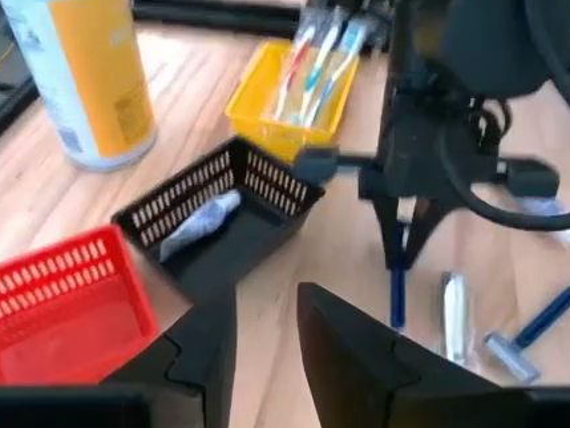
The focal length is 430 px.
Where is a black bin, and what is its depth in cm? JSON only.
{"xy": [215, 261], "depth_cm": 39.6}
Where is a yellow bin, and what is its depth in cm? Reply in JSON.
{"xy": [281, 137], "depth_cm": 44.5}
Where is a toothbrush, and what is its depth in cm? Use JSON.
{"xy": [356, 28], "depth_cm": 49.9}
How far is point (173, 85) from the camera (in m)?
0.574
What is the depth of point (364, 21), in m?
0.517
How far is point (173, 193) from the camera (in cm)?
39.4
